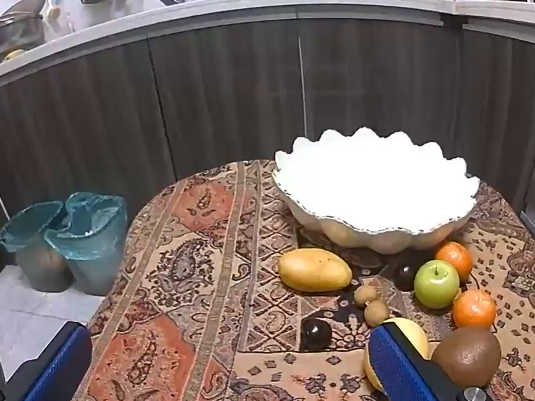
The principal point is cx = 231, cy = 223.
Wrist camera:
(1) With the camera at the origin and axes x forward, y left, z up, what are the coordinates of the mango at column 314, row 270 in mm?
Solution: (327, -83, -42)
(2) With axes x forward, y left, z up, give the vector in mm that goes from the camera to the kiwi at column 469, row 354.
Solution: (196, -180, -95)
